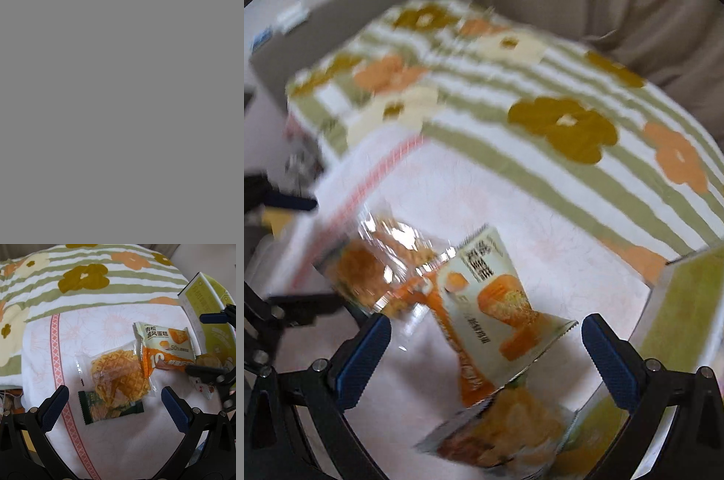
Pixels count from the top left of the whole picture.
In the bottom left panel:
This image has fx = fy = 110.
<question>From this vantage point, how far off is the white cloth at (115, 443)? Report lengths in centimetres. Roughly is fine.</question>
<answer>16</answer>
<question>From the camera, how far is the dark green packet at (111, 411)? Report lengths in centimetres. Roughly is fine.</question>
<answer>16</answer>
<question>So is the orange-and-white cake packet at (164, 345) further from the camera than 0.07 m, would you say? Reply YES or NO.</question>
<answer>YES.</answer>
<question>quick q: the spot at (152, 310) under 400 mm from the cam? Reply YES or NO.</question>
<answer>YES.</answer>
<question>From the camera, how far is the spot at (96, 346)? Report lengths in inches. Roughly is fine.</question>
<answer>7</answer>
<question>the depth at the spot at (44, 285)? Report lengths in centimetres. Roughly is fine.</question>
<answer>36</answer>
